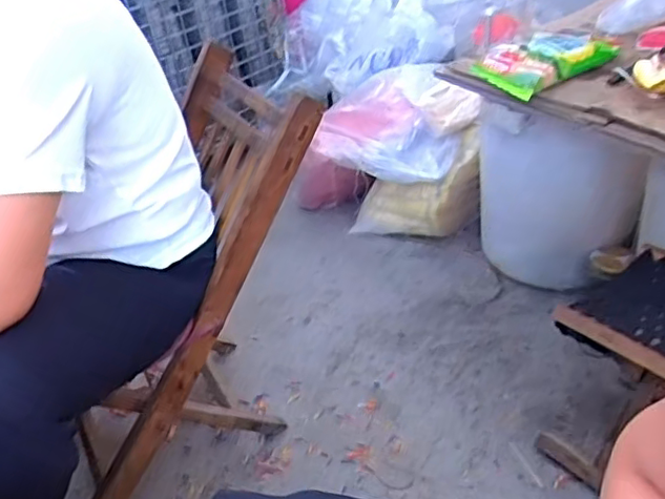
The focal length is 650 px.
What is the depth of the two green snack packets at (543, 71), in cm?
117.8
